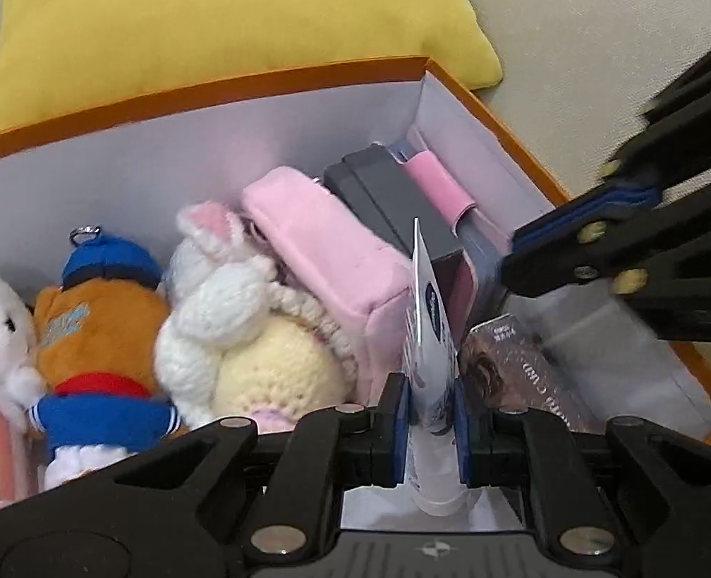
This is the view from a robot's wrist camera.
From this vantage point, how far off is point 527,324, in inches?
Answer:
about 8.3 in
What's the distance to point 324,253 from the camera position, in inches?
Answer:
about 7.7 in
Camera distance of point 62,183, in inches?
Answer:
about 8.1 in
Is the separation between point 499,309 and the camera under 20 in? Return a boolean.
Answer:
true
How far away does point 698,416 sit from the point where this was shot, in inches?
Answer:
about 6.5 in
